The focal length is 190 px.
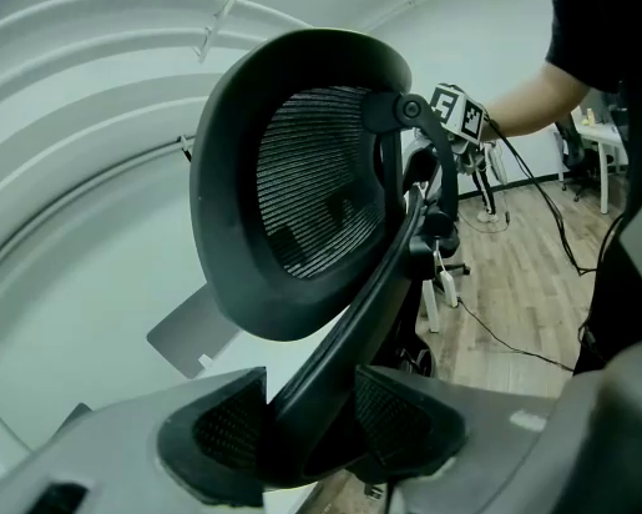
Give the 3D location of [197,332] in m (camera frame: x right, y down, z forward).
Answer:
(-0.524, 0.313, 0.659)

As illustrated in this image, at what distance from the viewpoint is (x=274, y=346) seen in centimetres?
59.5

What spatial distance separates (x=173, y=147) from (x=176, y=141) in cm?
5.0

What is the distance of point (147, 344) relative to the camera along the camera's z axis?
0.600 m

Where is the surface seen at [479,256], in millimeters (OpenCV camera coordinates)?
(1422, -40, 1443)

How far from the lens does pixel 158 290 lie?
695 millimetres

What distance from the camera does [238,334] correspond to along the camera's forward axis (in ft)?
2.411

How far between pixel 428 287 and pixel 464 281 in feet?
1.947

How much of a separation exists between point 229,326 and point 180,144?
1.044 m

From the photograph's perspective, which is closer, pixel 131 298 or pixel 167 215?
pixel 131 298

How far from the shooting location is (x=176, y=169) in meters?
0.827

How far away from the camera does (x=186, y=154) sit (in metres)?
0.872

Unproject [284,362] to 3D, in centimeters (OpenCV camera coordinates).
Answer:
(-10.8, 32.2, 51.3)

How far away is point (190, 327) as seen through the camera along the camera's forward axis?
653 mm

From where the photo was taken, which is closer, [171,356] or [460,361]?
[171,356]

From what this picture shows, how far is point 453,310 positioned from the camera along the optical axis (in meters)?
1.156

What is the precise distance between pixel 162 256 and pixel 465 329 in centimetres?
175.4

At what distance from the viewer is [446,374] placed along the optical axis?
805mm

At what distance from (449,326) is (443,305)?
20.4 cm

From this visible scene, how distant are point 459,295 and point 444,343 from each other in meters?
0.449
